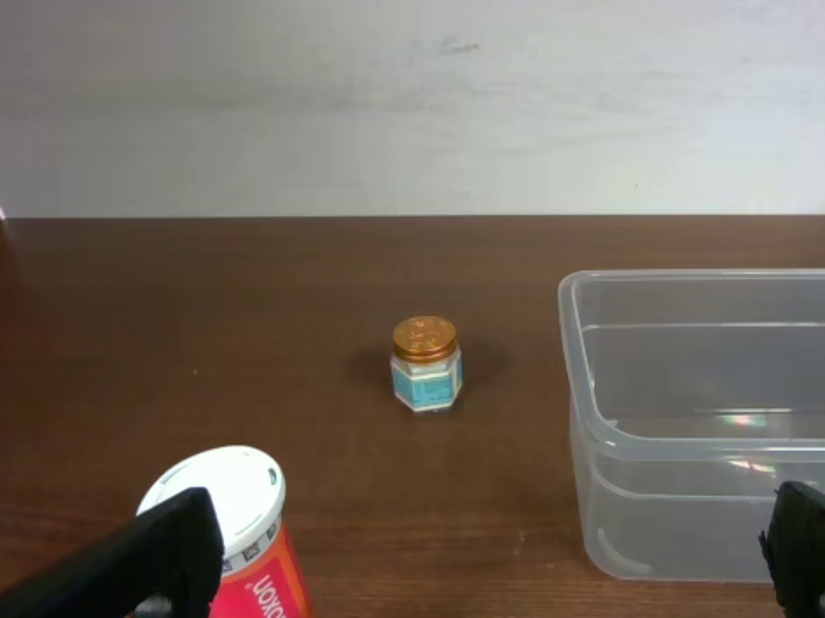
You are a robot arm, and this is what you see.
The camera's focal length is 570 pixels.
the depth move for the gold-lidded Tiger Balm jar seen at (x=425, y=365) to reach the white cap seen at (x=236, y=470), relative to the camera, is closer
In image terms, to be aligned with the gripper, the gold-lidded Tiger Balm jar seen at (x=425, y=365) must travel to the right.
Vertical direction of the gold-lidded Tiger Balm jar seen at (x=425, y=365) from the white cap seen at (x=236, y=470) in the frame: up
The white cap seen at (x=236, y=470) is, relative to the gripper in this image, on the left.
